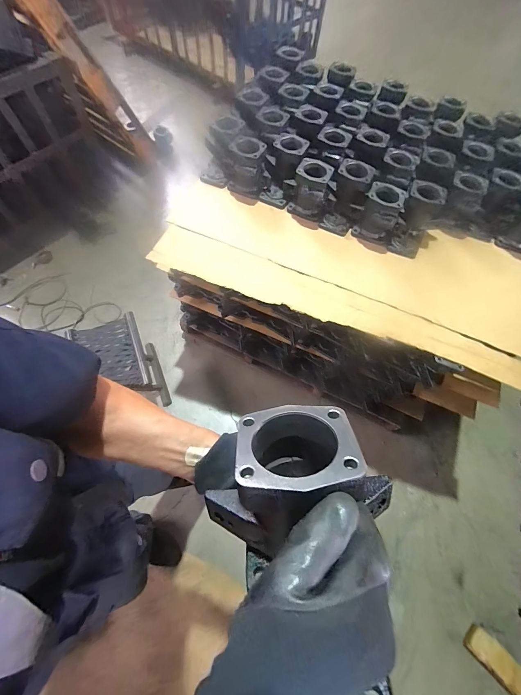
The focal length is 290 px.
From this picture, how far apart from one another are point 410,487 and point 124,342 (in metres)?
1.33

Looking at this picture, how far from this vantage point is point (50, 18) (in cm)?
120.5

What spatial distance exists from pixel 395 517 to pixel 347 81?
1720 mm

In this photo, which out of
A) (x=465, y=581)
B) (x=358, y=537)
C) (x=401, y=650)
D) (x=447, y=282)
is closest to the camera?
(x=358, y=537)

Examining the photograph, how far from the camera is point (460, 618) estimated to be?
109.6 cm

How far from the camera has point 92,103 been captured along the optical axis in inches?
61.45

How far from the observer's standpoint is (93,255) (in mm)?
1594

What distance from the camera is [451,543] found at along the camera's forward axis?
48.89 inches

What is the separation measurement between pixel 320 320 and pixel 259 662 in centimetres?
73.2

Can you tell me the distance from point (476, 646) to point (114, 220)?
2546 mm

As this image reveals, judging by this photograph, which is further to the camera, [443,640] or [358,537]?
[443,640]

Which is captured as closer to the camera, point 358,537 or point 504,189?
point 358,537

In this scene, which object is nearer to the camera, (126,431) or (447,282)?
(126,431)

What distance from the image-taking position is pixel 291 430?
295 mm

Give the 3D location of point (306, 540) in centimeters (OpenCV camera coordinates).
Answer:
(2.7, 11.4, 17.3)

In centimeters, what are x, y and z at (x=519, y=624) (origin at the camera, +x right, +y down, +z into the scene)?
(94.0, 100.7, 106.1)

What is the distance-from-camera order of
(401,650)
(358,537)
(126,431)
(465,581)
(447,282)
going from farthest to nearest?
(465,581) > (401,650) > (447,282) > (126,431) > (358,537)

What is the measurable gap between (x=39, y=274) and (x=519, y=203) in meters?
2.01

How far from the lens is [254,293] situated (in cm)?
85.1

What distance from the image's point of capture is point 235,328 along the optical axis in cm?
120.1

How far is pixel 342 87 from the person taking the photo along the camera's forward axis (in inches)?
43.35

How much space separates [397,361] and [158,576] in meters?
1.13

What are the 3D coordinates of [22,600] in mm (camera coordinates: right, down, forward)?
(-145, 155, 178)
